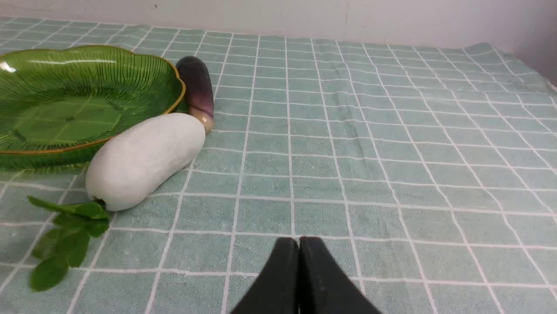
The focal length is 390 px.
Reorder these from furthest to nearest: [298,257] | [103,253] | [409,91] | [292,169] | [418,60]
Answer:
[418,60], [409,91], [292,169], [103,253], [298,257]

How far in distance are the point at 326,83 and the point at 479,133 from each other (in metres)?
0.217

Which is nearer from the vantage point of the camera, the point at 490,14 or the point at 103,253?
the point at 103,253

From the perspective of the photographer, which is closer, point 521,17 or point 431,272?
point 431,272

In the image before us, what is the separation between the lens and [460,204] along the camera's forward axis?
37.2 centimetres

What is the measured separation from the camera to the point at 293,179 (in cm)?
38.1

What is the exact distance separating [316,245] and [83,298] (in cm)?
21.6

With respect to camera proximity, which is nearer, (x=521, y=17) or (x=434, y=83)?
(x=434, y=83)

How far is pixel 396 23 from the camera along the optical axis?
0.736 meters

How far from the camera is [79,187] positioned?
0.343 metres

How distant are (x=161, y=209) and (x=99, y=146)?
0.078 m

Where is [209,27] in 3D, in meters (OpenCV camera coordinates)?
(-0.143, -0.253, 0.732)

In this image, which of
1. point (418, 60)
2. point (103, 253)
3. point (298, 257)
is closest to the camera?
point (298, 257)

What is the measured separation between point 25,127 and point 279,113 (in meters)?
0.275

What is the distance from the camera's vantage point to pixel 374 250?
316 mm

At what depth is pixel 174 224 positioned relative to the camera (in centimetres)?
32.1

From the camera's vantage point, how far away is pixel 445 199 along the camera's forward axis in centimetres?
37.7

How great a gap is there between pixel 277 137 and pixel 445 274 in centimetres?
22.4

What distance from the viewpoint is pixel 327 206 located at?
0.354 meters

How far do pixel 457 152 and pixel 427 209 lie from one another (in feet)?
0.395

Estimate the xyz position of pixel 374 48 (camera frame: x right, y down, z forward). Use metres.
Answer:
(0.161, -0.214, 0.731)

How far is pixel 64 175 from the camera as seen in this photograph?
354 mm

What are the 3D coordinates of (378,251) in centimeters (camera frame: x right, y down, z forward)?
(7.3, 7.0, 31.5)
